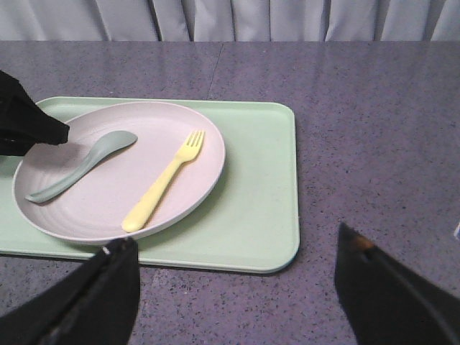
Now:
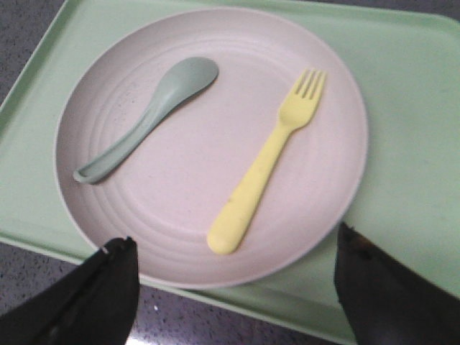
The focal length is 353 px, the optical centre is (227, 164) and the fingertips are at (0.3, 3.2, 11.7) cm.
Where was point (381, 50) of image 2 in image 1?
[242, 123]
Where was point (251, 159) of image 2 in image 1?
[156, 180]
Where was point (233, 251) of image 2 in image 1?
[139, 229]
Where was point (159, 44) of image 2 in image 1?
[97, 125]
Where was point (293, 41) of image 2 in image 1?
[184, 116]
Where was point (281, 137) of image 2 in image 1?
[175, 165]
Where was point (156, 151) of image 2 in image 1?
[89, 183]
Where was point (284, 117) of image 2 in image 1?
[178, 156]
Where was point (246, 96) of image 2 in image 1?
[155, 149]
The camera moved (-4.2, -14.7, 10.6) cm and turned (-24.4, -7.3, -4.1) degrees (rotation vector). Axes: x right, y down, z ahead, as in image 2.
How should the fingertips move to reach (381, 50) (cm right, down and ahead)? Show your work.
Same point in image 1: (242, 123)
Lens distortion: small
Corrected for the turn = (242, 123) rotated by (24.4, 7.3, 4.1) degrees = (304, -47)
Parallax in y = -47 − 50 = -97 px
Pixels from centre = -47 − 164 = -211 px
Depth = (focal length × move down − pixels from centre × move ahead) / parallax = (353 × (-14.7) − (-211) × 10.6) / (-97) = (-5189.1 − (-2236.6)) / (-97) = -2952.5 / (-97) = 30.4 cm
Right of the camera ≈ 13.1 cm
Down from the camera ≈ -9.7 cm
Offset = (right, down, depth) − fingertips = (13.1, -9.7, 30.4) − (0.3, 3.2, 11.7) = (12.8, -12.9, 18.7) cm
Between the fingers? no
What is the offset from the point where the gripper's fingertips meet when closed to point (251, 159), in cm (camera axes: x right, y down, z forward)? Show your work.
Same point in image 1: (156, 180)
Lens distortion: small
Corrected for the turn = (156, 180) rotated by (24.4, 7.3, 4.1) degrees = (203, 20)
Parallax in y = 20 − 159 = -139 px
Pixels from centre = 20 − 164 = -144 px
Depth = (focal length × move down − pixels from centre × move ahead) / parallax = (353 × (-14.7) − (-144) × 10.6) / (-139) = (-5189.1 − (-1526.4)) / (-139) = -3662.7 / (-139) = 26.4 cm
Right of the camera = (x − centre x) × depth / focal length = (251 − 227) × 26.4 / 353 = 1.8 cm
Down from the camera = (y − centre y) × depth / focal length = (159 − 164) × 26.4 / 353 = -0.4 cm
Offset = (right, down, depth) − fingertips = (1.8, -0.4, 26.4) − (0.3, 3.2, 11.7) = (1.5, -3.6, 14.7) cm
Between the fingers? no
